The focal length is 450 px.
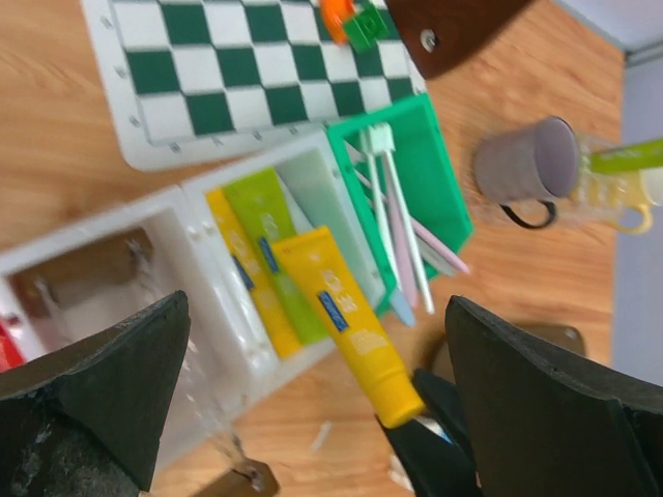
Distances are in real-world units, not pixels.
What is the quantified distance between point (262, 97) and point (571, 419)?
37.8 cm

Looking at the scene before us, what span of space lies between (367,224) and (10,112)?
267 millimetres

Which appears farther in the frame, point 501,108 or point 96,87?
point 501,108

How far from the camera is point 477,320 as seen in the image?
12.2 cm

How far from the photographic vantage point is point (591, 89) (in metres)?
0.717

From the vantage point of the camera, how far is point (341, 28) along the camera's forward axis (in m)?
0.433

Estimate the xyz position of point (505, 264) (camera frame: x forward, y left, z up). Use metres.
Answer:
(0.587, -0.225, -0.021)

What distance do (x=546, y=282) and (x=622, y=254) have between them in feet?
0.909

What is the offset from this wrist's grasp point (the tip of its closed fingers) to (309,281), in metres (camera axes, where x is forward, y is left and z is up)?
(0.155, 0.010, -0.003)

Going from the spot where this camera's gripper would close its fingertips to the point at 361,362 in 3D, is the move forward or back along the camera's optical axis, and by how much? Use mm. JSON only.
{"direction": "forward", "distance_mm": 117}

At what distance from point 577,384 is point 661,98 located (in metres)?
0.928

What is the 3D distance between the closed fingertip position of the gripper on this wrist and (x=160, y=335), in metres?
0.051

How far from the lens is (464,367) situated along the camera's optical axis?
130 millimetres

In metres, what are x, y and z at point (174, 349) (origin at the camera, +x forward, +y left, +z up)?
(0.132, 0.047, -0.030)

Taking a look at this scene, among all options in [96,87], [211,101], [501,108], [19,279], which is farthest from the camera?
[501,108]

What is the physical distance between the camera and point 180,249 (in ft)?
0.995

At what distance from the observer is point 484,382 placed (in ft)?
0.379

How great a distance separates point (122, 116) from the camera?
13.29 inches

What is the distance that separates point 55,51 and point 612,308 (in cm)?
81.7

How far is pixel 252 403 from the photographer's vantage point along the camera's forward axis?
1.165ft

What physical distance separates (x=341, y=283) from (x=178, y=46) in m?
0.238

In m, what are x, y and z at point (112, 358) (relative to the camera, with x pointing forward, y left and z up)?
(0.092, 0.046, -0.023)

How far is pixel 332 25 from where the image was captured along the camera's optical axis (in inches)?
17.15

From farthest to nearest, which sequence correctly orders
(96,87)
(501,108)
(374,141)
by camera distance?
(501,108), (374,141), (96,87)

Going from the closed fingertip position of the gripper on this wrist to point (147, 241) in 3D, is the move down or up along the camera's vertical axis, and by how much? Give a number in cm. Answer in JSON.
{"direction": "up", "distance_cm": 2.3}

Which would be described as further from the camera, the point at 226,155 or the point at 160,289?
the point at 226,155

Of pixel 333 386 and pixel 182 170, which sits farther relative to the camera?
pixel 333 386
